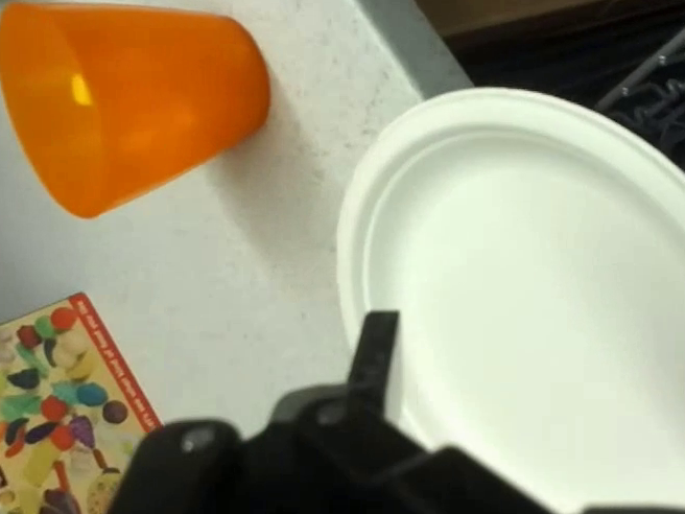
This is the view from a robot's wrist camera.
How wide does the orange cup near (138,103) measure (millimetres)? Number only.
66
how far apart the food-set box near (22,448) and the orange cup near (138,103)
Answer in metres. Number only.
0.318
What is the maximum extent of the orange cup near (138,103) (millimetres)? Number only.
97
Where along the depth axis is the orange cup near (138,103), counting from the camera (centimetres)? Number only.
26.5
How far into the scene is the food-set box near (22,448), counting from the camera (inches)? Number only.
18.8
